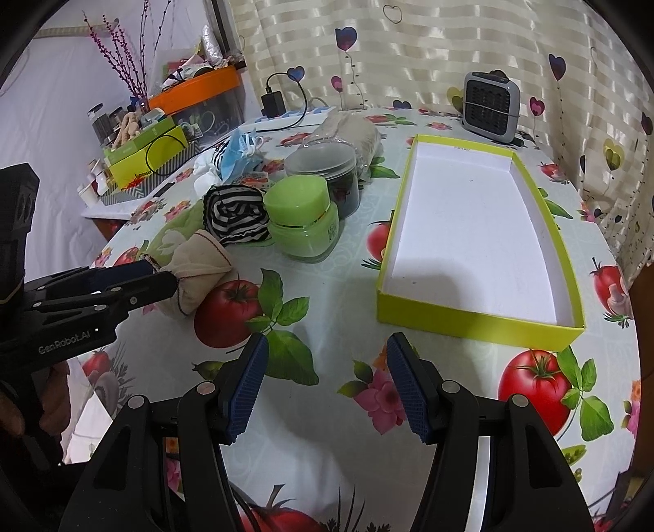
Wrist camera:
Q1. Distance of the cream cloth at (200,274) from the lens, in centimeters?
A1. 18.6cm.

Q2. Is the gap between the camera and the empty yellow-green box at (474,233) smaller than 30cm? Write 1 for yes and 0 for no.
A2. 1

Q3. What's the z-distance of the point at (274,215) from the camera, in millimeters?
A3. 184mm.

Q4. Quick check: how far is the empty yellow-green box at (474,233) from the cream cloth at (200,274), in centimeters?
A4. 24.3cm.

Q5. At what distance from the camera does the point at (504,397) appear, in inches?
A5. 4.5in.

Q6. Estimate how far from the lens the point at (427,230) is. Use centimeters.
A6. 21.5cm.

